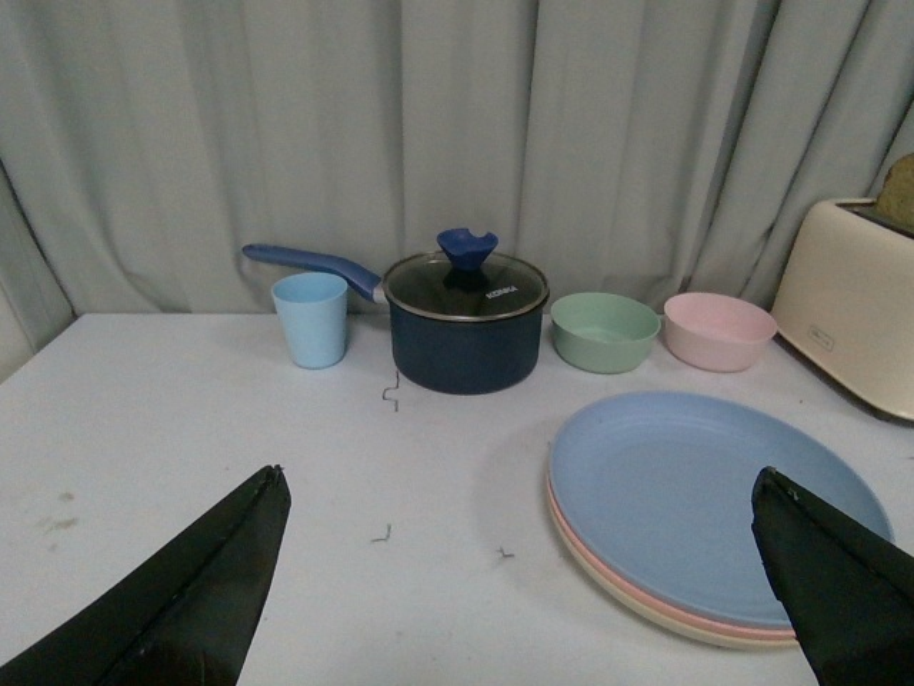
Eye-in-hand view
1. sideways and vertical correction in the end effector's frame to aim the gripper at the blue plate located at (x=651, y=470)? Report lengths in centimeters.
14.9 to the right, 24.4 down
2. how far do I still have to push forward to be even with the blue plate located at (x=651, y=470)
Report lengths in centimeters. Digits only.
27.2
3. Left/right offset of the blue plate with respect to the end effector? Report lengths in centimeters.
14.9 to the right
